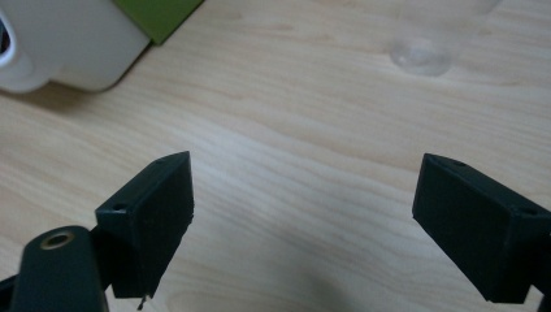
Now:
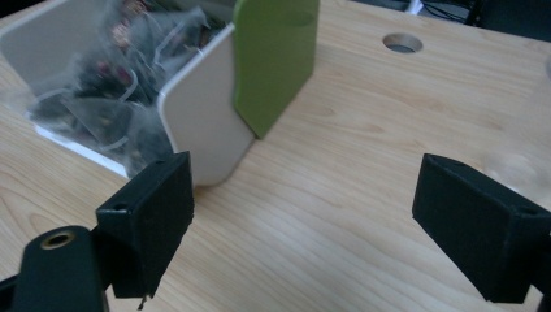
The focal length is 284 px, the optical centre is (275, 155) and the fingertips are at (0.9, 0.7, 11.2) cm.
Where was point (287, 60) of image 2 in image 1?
out of view
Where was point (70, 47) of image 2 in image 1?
out of view
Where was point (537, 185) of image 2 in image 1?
[438, 62]
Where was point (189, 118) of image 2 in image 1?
out of view
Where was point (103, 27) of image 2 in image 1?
out of view
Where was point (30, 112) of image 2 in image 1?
out of view
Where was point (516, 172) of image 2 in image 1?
[421, 53]
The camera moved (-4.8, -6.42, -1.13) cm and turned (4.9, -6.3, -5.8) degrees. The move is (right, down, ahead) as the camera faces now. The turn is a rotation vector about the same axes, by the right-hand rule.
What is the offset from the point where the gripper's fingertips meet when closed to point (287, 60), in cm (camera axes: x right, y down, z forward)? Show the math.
Same point in image 1: out of view, so can't triangulate
Estimated depth ≈ 24.8 cm
Right of the camera = (x - centre x) · depth / focal length = (287 - 275) · 24.8 / 284 = 1.0 cm
Down from the camera = (y - centre y) · depth / focal length = (60 - 155) · 24.8 / 284 = -8.3 cm
Offset = (right, down, depth) - fingertips = (1.0, -8.3, 24.8) - (0.9, 0.7, 11.2) = (0.1, -9.0, 13.6) cm
Is that point where the fingertips would close? no
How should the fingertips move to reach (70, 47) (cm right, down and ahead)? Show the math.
Same point in image 1: out of view, so can't triangulate
Estimated depth ≈ 20.9 cm
Right of the camera ≈ -15.2 cm
Down from the camera ≈ -8.1 cm
Offset = (right, down, depth) - fingertips = (-15.2, -8.1, 20.9) - (0.9, 0.7, 11.2) = (-16.1, -8.8, 9.7) cm
Is that point where the fingertips would close? no
